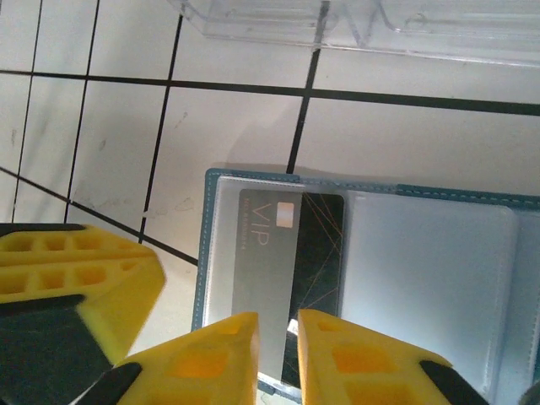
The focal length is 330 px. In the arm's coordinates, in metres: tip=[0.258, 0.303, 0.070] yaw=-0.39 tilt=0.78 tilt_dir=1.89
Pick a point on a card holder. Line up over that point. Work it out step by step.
Card holder: pixel (441, 274)
Spot straight below the gripper: (344, 299)
Error right in the picture ≈ 0.035 m
Error up in the picture ≈ 0.011 m
Picture right, in the arm's axes = (cos(yaw), sin(yaw)) = (cos(-0.39), sin(-0.39)) = (0.925, -0.380)
Picture up, in the arm's axes = (-sin(yaw), cos(yaw)) = (0.380, 0.925)
Move = error right × picture right + error up × picture up = 0.035 × (0.925, -0.380) + 0.011 × (0.380, 0.925) = (0.037, -0.003) m
New position = tip + move = (0.258, 0.303) + (0.037, -0.003) = (0.295, 0.300) m
Distance to move = √(0.037² + (-0.003)²) = 0.037 m
Lined up already (within 0.02 m)? 0.037 ≥ 0.02, so no
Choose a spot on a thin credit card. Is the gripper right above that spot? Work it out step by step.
Thin credit card: pixel (289, 235)
Spot straight below the gripper: (344, 299)
Error right in the picture ≈ -0.025 m
Error up in the picture ≈ 0.027 m
Picture right, in the arm's axes = (cos(yaw), sin(yaw)) = (cos(-0.39), sin(-0.39)) = (0.925, -0.380)
Picture up, in the arm's axes = (-sin(yaw), cos(yaw)) = (0.380, 0.925)
Move = error right × picture right + error up × picture up = -0.025 × (0.925, -0.380) + 0.027 × (0.380, 0.925) = (-0.013, 0.034) m
New position = tip + move = (0.258, 0.303) + (-0.013, 0.034) = (0.245, 0.337) m
Distance to move = √((-0.013)² + 0.034²) = 0.036 m
Lined up (within 0.02 m)? 0.036 ≥ 0.02, so no
